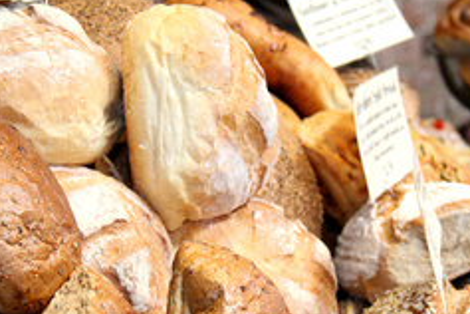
Which is the closer of the two, the point at (x=139, y=261) or the point at (x=381, y=251)?
the point at (x=139, y=261)

Depth estimate for the point at (x=215, y=171), please.
1097 mm

What depth does the camera see the pale white bread loaf at (x=195, y=114) at?
1084 mm

Compute the norm of the vector from the pale white bread loaf at (x=195, y=114) to the point at (x=256, y=247).
138 mm

Check whether the distance from the camera to the point at (x=256, y=247) exceeds 830 mm.
yes

Calculate the distance from the point at (x=381, y=251) to the point at (x=139, y=261).
293 mm

